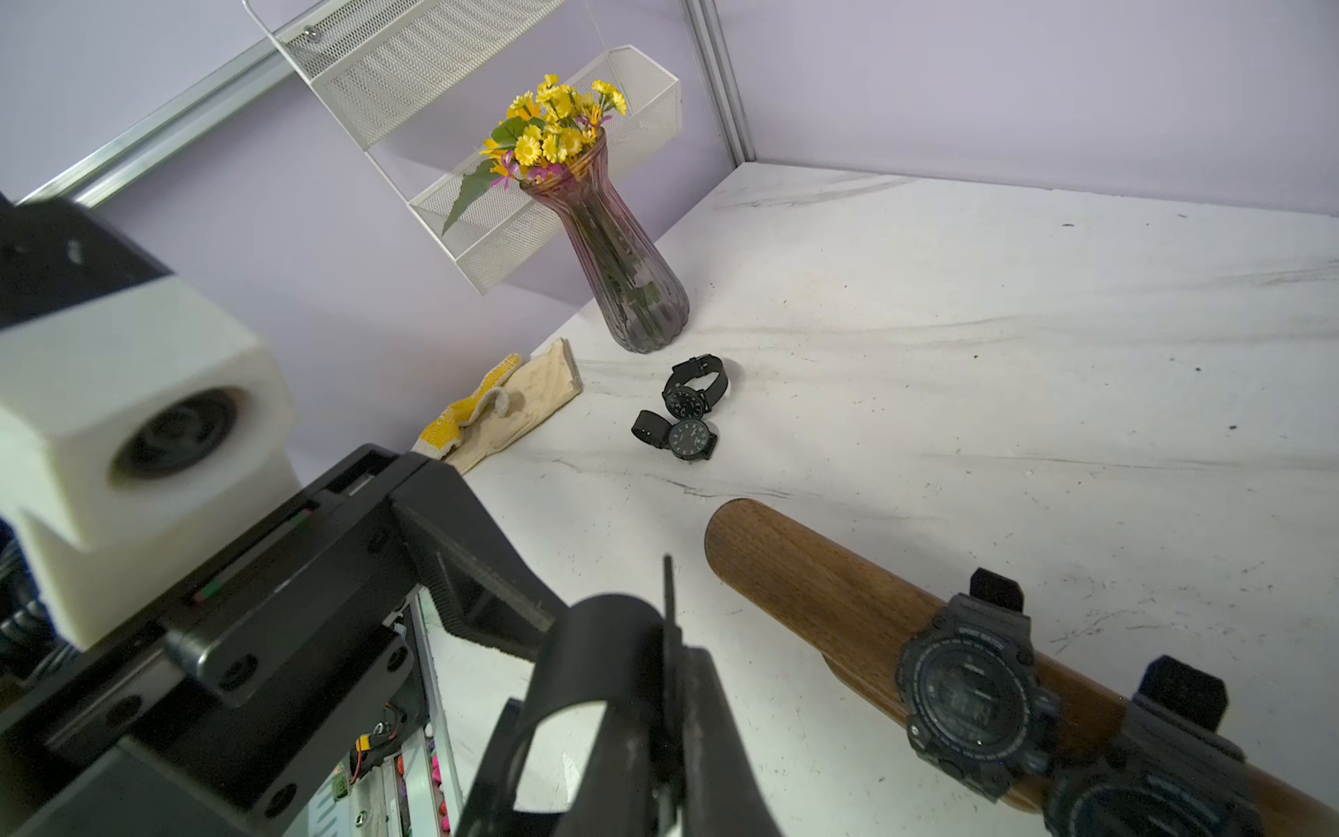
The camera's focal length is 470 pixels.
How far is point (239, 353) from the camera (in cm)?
8.9
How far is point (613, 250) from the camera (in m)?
0.495
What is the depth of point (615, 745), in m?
0.069
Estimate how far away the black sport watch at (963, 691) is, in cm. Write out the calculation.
Real size ≈ 4.8 cm
Opposite edges: (909, 711), (1035, 667)
Apparent size = √((1035 − 909)² + (711 − 667)²) = 133 px
Depth = focal length × real size ÷ apparent size = 470 × 4.8 ÷ 133 = 17.0 cm
